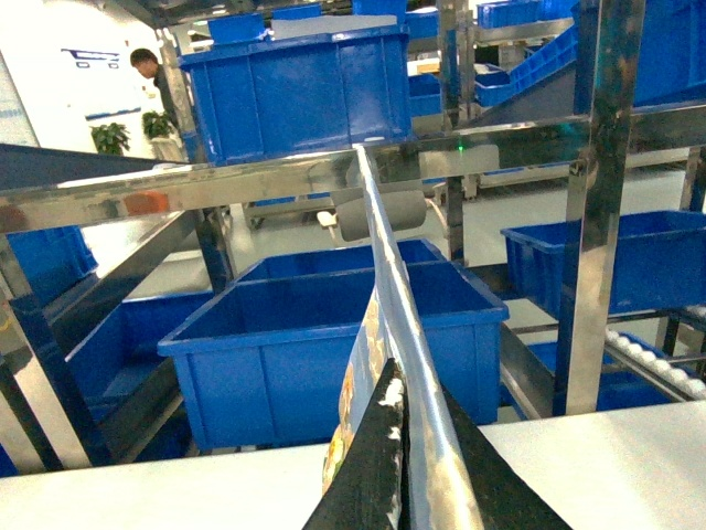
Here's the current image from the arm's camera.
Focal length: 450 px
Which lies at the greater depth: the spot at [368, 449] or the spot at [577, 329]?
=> The spot at [577, 329]
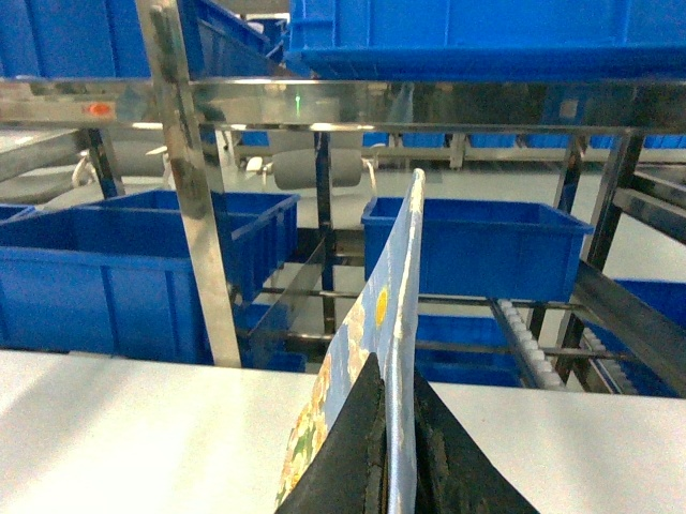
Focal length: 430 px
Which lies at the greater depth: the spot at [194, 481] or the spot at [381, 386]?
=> The spot at [194, 481]
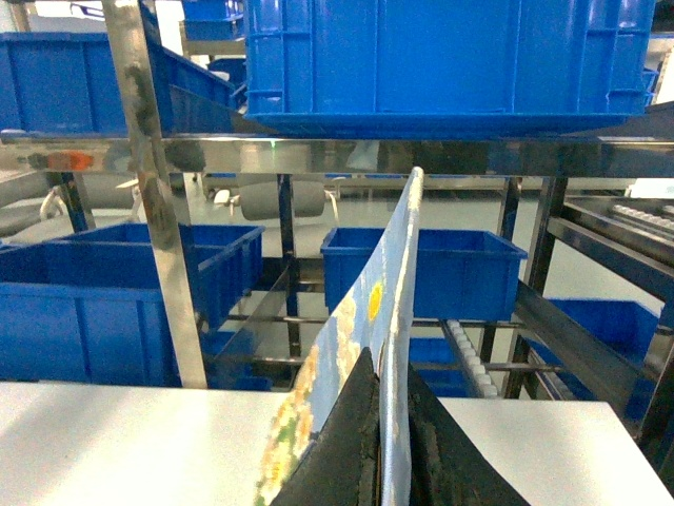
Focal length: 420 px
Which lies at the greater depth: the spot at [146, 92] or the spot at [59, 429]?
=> The spot at [59, 429]
